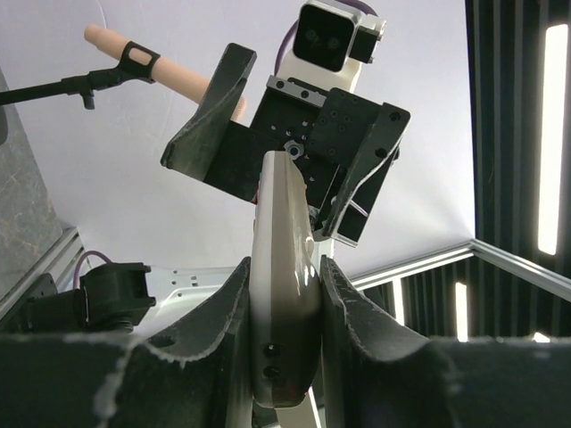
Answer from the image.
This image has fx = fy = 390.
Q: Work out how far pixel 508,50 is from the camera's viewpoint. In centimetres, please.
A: 203.8 cm
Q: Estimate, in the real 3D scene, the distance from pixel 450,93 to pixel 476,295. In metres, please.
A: 2.548 m
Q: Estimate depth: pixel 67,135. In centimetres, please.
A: 72.3 cm
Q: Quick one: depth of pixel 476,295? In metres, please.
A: 2.979 m
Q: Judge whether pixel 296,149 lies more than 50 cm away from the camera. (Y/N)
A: N
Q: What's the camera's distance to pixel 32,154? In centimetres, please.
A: 65.8 cm
